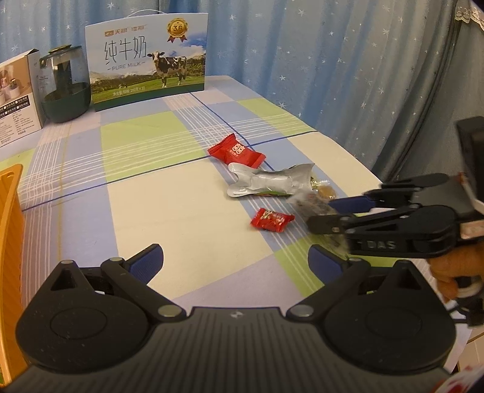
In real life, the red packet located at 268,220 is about 36 mm long.
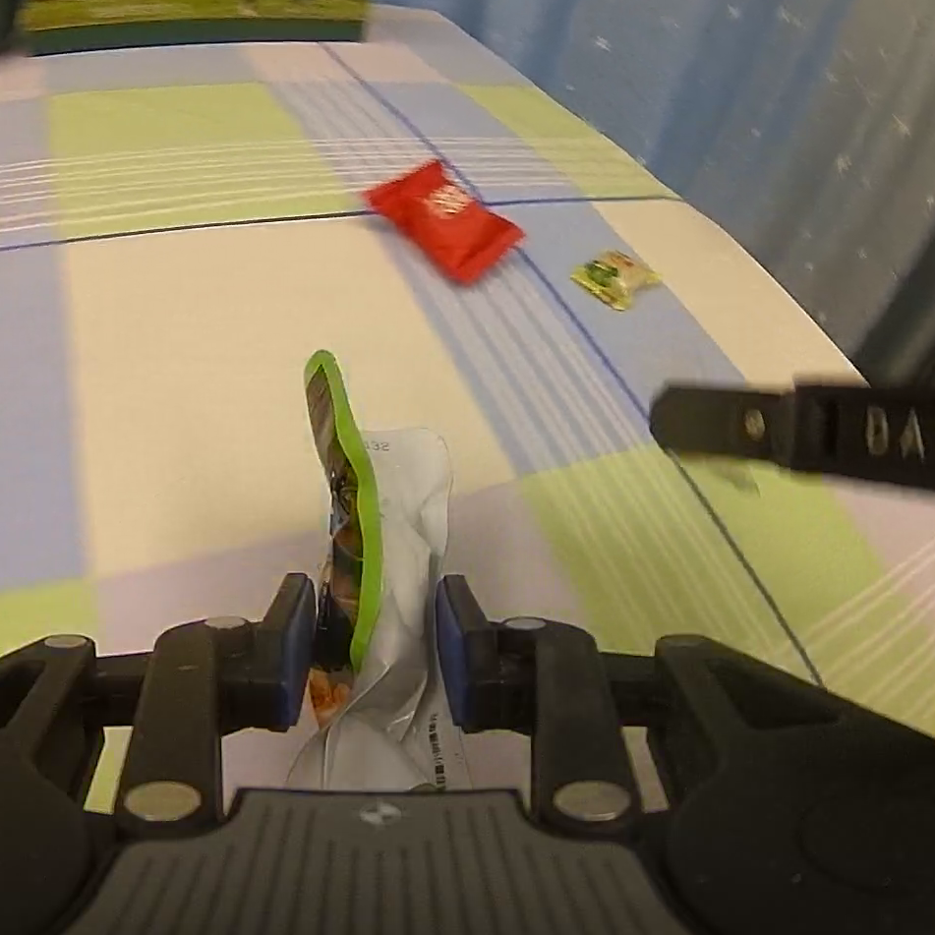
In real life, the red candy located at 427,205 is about 62 mm long.
